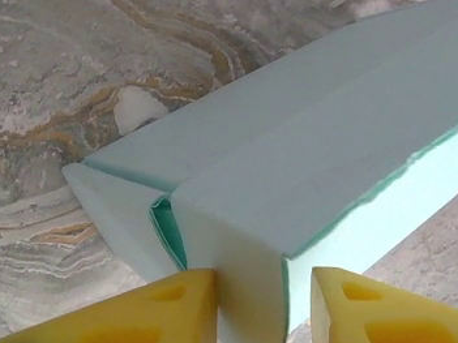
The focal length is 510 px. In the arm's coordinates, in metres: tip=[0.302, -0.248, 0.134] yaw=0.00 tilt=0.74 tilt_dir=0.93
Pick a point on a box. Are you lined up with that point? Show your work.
Box: pixel (380, 118)
Where the gripper would land if lowered straight down: (262, 297)
Error right in the image ≈ 0.029 m
Error up in the image ≈ 0.034 m
Image right, in the arm's axes = (cos(yaw), sin(yaw)) = (cos(0.00), sin(0.00)) = (1.000, 0.000)
Image up, in the arm's axes = (-sin(yaw), cos(yaw)) = (0.000, 1.000)
Move = error right × image right + error up × image up = 0.029 × (1.000, 0.000) + 0.034 × (0.000, 1.000) = (0.029, 0.034) m
Goal = tip + move = (0.302, -0.248) + (0.029, 0.034) = (0.331, -0.214) m
Length of the move = √(0.029² + 0.034²) = 0.045 m
Lined up (within 0.02 m)? 0.045 ≥ 0.02, so no
